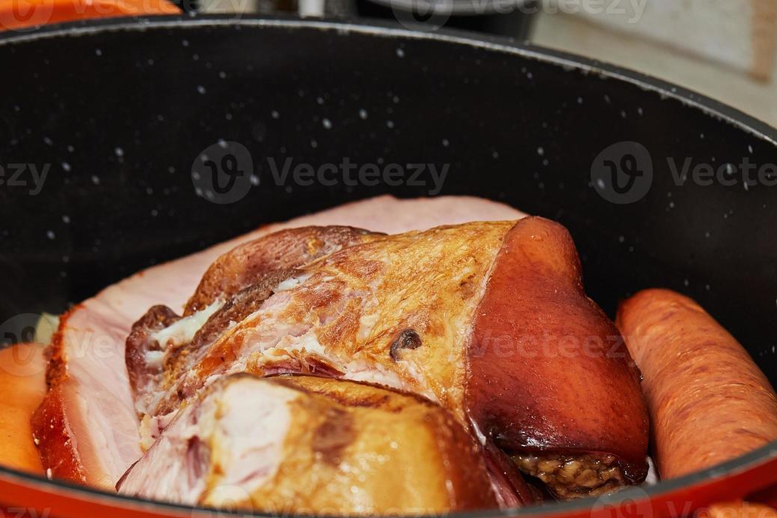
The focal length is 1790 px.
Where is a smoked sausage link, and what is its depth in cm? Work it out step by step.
Pixel: (697, 385)
Edge pixels: (640, 292), (739, 453)
Apparent size = √((739 − 640)² + (453 − 292)²) = 189 px
Actual size ≈ 6.2 cm
Distance = focal length × actual size / apparent size = 1790 × 6.2 / 189 = 58.7 cm
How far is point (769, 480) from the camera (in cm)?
46.9
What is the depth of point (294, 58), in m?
0.718
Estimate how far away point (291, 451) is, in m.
0.489
